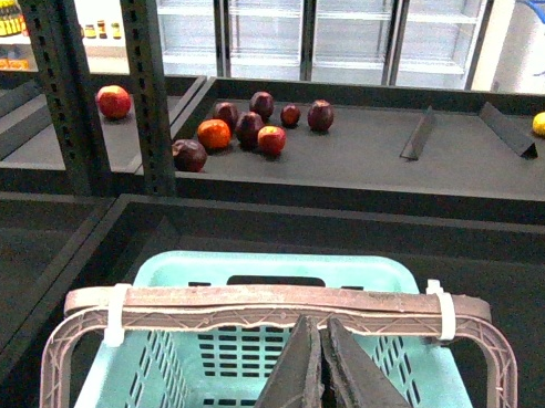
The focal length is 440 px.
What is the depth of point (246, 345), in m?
0.540
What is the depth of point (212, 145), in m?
1.174
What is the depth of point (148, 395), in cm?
42.0
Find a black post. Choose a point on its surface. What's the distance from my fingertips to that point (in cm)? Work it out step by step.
Where the fingertips would meet: at (321, 314), depth ≈ 10.2 cm
Black post: at (140, 14), depth ≈ 65.9 cm
Forward = object depth - fingertip depth = 65.9 - 10.2 = 55.7 cm
Right of the fingertips ≈ -21.6 cm
Down from the fingertips ≈ -34.8 cm
Total distance = sqrt(forward^2 + right^2 + down^2) = sqrt(55.7^2 + (-21.6)^2 + (-34.8)^2) = 69.1 cm
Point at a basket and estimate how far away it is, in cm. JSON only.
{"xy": [167, 398], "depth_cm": 47.3}
